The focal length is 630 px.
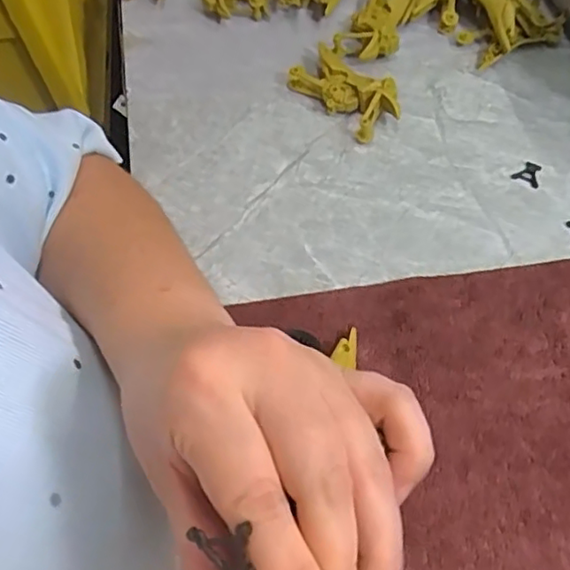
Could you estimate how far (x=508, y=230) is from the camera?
448 mm

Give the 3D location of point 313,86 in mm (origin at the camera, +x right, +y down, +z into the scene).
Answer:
(25, -169, 529)

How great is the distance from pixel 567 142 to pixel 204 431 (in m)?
0.43

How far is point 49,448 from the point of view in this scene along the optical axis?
9.71 inches

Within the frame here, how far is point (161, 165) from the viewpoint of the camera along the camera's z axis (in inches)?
19.92

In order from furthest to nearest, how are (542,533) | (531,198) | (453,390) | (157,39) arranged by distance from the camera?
1. (157,39)
2. (531,198)
3. (453,390)
4. (542,533)

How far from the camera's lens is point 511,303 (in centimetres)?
40.7

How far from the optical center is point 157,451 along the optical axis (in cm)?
20.1

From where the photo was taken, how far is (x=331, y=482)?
0.18 metres

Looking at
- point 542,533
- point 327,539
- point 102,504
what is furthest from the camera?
point 542,533

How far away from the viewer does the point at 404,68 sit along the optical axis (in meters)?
0.54

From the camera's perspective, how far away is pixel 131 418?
0.672 feet

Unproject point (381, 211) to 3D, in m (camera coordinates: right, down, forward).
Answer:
(0.073, -0.055, 0.466)

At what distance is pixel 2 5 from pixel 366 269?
34.8cm

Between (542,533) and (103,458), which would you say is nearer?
(103,458)

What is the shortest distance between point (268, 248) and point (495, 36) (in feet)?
0.96

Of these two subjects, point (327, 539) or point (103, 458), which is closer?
point (327, 539)

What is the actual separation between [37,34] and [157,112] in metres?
0.11

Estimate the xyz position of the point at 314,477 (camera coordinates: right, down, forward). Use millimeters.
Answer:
(9, 54, 179)

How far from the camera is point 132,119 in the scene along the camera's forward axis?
0.53 metres

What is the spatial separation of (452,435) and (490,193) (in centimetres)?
19.8

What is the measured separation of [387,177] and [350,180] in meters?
0.03

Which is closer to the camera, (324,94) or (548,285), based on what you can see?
(548,285)
